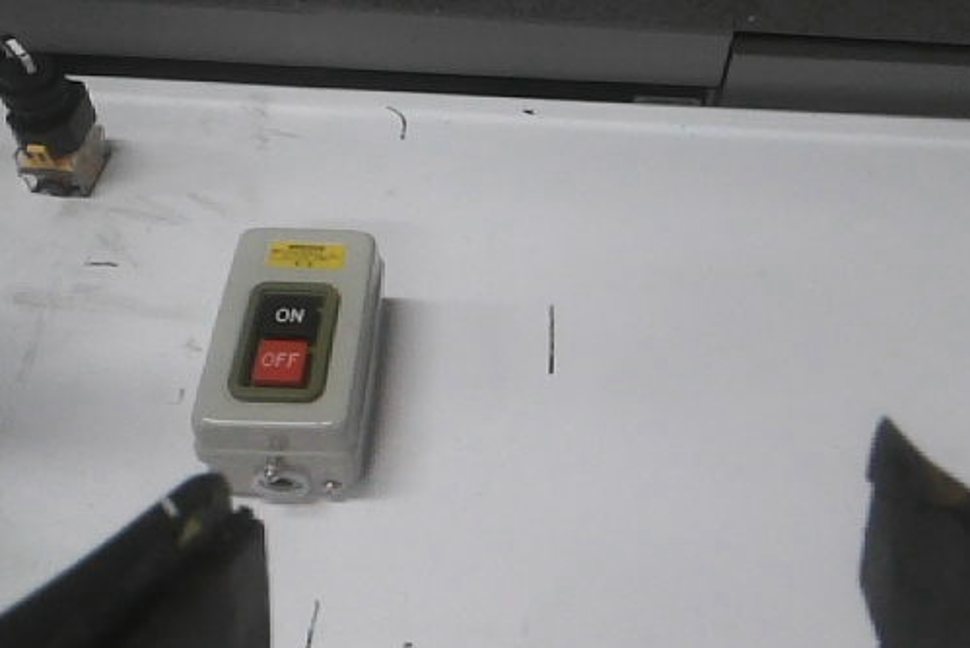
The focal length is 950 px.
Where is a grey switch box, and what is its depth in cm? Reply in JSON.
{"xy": [282, 403], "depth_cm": 33.8}
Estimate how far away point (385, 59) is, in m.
0.524
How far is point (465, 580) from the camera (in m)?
0.353
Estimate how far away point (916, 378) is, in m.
0.423
